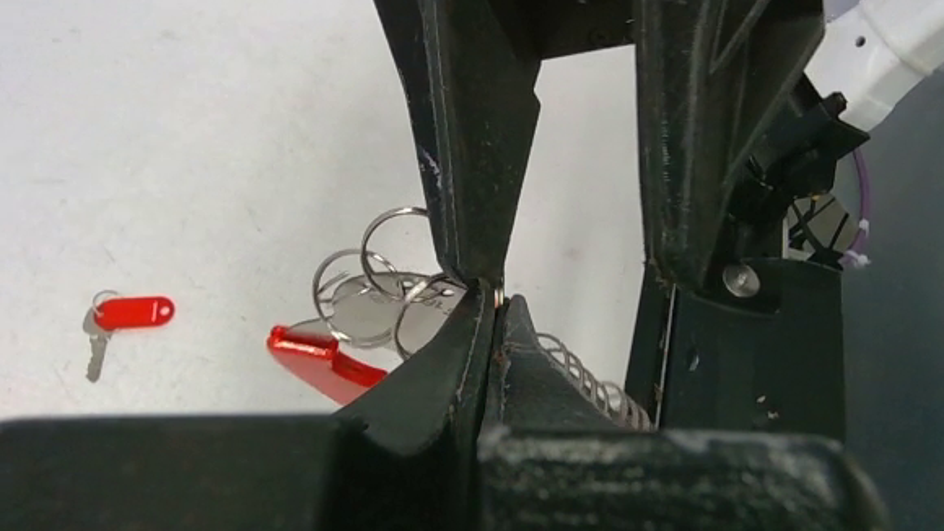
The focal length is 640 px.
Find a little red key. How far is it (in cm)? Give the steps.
Position in the image: (121, 313)
Edge pixels: (96, 313), (173, 313)
Size in pixels = 173 − 96 = 77 px
Real size ≈ 4.8 cm
Distance from the camera = focal length × real size ÷ size in pixels = 640 × 4.8 ÷ 77 = 39.9 cm
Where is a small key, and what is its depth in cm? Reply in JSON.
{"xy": [100, 337], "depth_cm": 42.0}
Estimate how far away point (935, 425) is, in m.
0.47
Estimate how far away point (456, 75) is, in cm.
13.5
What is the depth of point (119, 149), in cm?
49.6
